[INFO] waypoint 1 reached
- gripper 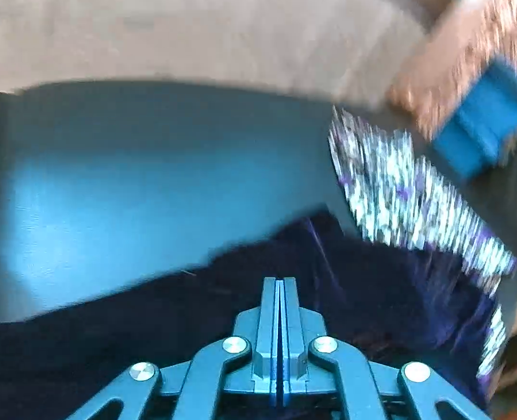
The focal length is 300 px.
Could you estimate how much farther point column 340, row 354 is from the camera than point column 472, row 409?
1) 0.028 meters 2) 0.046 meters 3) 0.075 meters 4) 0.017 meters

1) 0.028 meters

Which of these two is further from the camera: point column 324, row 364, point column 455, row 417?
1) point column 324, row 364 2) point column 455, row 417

1) point column 324, row 364

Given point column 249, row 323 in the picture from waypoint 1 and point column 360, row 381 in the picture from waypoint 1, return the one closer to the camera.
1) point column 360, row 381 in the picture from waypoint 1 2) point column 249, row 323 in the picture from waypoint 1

1) point column 360, row 381 in the picture from waypoint 1

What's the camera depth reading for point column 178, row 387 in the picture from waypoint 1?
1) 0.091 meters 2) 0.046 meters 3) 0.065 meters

3) 0.065 meters

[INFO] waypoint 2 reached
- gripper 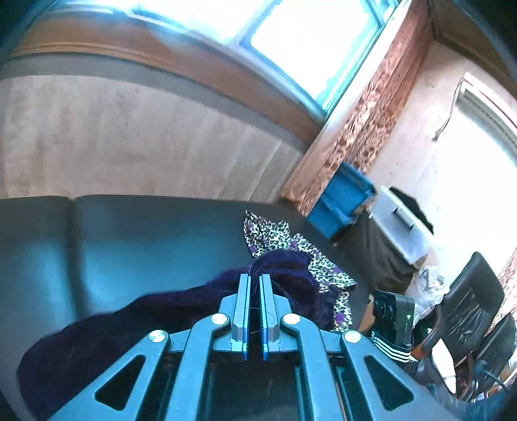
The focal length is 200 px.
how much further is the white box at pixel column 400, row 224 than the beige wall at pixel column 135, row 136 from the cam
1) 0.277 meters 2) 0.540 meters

1) 0.277 meters

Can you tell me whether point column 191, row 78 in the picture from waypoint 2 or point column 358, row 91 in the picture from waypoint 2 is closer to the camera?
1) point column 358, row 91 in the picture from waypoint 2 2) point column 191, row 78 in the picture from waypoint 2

2) point column 191, row 78 in the picture from waypoint 2

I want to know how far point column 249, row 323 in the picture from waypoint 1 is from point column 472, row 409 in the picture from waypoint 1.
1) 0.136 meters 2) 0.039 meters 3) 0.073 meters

3) 0.073 meters

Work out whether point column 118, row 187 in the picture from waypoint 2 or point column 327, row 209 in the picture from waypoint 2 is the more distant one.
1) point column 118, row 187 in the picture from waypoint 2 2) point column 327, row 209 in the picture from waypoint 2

2) point column 327, row 209 in the picture from waypoint 2

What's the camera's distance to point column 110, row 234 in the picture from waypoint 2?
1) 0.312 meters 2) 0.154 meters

1) 0.312 meters

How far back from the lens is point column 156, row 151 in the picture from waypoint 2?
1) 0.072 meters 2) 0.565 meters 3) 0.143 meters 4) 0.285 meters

2) 0.565 meters

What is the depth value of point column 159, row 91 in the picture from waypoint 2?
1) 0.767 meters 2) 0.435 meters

2) 0.435 meters

